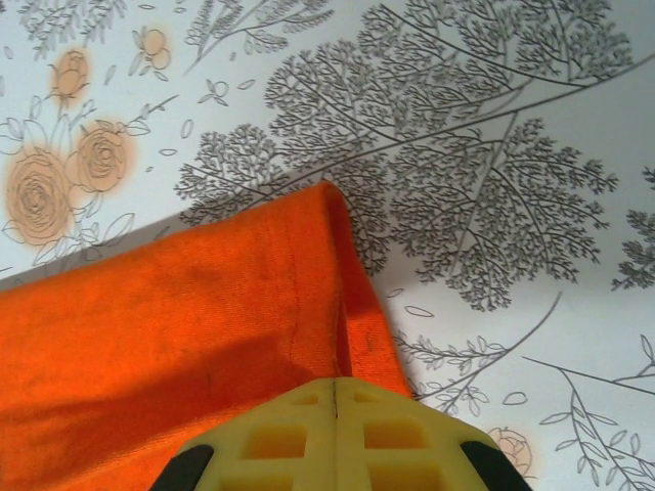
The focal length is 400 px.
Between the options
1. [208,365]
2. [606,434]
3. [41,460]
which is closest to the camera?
[606,434]

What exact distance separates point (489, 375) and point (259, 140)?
0.362 feet

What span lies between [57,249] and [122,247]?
1.48 inches

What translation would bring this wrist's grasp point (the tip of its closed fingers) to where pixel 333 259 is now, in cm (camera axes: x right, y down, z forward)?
(0.0, -3.1, 3.2)

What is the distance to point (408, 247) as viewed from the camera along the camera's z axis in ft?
0.424

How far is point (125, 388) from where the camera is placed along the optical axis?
0.157 meters

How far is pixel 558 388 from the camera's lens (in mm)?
118

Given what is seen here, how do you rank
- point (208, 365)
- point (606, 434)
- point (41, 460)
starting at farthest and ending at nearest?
point (41, 460), point (208, 365), point (606, 434)

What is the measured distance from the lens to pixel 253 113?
144mm

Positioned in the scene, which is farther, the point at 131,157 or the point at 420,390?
the point at 131,157

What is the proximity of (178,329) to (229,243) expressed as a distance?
0.128ft

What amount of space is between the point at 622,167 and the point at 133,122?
0.561 feet

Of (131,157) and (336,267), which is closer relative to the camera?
(336,267)

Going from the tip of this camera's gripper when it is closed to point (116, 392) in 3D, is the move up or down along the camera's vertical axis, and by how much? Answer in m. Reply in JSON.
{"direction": "down", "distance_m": 0.023}

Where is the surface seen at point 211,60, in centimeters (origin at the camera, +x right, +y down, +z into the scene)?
(-4.4, -6.9, 14.8)

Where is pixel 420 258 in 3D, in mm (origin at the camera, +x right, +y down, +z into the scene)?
(29, 4, 128)

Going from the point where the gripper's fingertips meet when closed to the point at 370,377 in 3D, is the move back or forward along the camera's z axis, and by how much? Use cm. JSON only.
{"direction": "forward", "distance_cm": 3.7}

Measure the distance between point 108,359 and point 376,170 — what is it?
0.128 metres

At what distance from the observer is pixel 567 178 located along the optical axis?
11.4cm

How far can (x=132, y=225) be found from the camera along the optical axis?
0.164 metres

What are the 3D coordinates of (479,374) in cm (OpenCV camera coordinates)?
(4.7, 4.1, 12.5)

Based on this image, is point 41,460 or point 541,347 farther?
point 41,460

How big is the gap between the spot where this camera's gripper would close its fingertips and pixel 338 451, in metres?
0.032

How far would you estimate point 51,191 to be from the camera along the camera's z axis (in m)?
0.177

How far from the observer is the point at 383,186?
131 mm

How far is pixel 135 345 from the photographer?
153mm

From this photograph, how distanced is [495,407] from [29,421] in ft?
0.621
